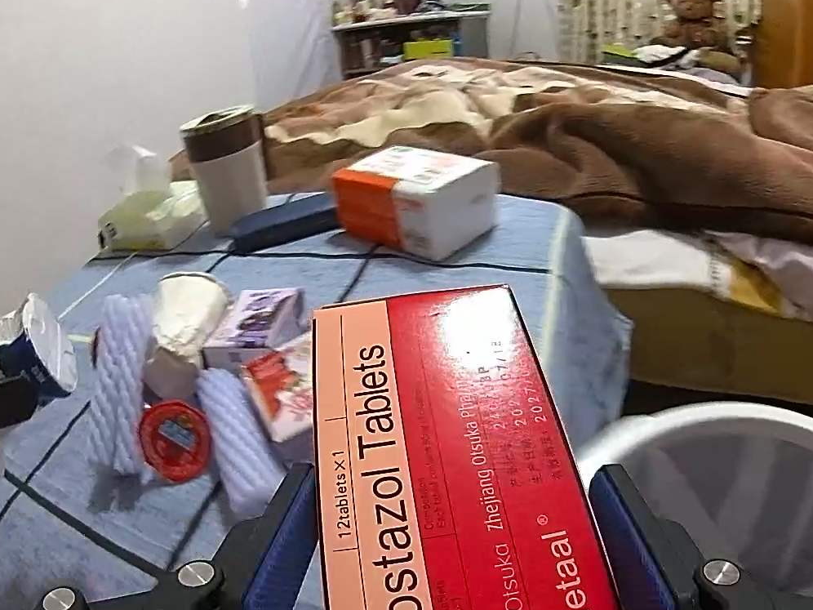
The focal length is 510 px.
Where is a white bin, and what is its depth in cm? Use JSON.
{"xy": [774, 491], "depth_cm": 26.3}
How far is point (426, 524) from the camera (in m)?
0.10
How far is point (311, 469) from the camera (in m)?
0.11
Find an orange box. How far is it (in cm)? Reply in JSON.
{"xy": [465, 572], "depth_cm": 9.2}
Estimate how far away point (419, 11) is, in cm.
213.6
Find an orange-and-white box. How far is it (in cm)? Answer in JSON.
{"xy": [424, 203], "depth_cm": 38.9}
